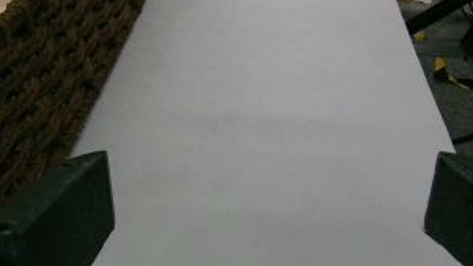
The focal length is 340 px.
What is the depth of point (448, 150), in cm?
18.1
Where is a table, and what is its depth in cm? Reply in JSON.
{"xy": [267, 110], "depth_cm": 20.1}
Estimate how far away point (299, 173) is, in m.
0.173
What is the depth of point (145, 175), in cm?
17.4
